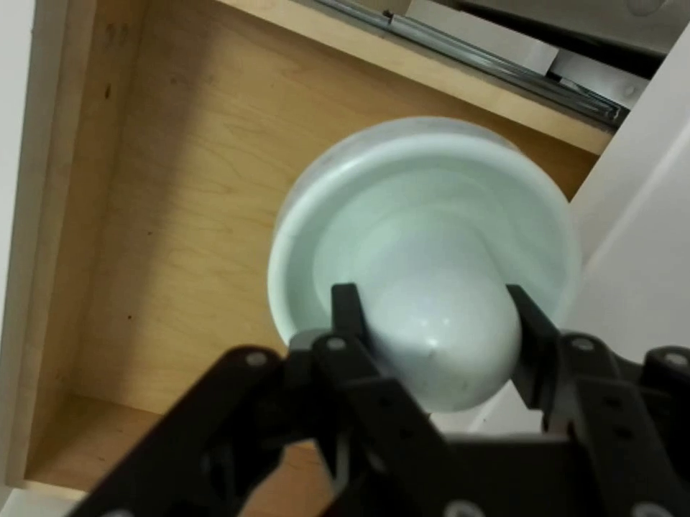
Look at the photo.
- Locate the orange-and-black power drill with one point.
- I can't answer that: there isn't an orange-and-black power drill in the photo.
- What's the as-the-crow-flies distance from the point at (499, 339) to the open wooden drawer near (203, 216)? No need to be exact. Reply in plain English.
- I get 12 inches.
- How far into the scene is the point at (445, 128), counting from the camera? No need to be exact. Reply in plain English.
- It's roughly 6 inches from the lens.
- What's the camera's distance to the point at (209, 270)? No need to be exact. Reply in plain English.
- Approximately 17 inches.
